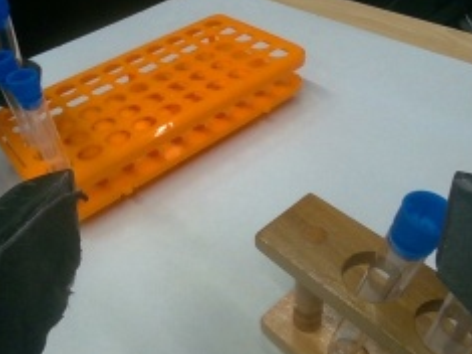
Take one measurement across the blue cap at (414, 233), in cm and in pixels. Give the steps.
Actual size ≈ 2.2 cm
Endpoints: (405, 259), (431, 193)
Size in pixels = √((431 - 405)² + (259 - 193)²) = 71 px
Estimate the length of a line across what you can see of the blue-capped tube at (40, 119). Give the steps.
Actual size ≈ 1.9 cm
Endpoints: (21, 126), (51, 116)
Size in pixels = √((51 - 21)² + (126 - 116)²) = 32 px
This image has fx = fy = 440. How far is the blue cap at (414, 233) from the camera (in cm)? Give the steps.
Depth = focal length · actual size / size in pixels = 440 · 2.2 / 71 = 13.6 cm
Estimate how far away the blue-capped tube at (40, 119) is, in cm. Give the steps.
Depth = focal length · actual size / size in pixels = 440 · 1.9 / 32 = 26.1 cm
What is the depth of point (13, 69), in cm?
24.7
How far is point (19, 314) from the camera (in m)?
0.069
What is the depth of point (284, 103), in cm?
39.5
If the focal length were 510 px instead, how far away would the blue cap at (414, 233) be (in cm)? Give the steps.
Depth = focal length · actual size / size in pixels = 510 · 2.2 / 71 = 15.8 cm
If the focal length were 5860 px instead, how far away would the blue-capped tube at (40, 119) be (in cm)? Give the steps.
Depth = focal length · actual size / size in pixels = 5860 · 1.9 / 32 = 347.9 cm
